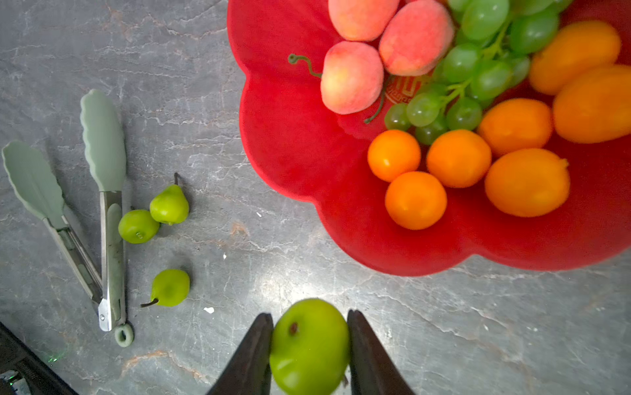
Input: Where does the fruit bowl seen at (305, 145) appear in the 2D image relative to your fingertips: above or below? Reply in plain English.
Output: The fruit bowl seen at (305, 145) appears above the fingertips in the 2D image.
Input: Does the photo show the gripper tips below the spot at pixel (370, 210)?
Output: Yes.
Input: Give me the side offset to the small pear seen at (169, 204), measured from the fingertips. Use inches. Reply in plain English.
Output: Probably 5.0 inches left.
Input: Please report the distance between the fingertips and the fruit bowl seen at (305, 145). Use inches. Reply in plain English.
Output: The gap is 4.1 inches.
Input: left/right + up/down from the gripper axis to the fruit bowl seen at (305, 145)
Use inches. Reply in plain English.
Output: It's 0.2 inches left and 1.9 inches up in the gripper's frame.
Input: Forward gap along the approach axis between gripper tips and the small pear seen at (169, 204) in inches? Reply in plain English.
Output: Around 4.4 inches forward.
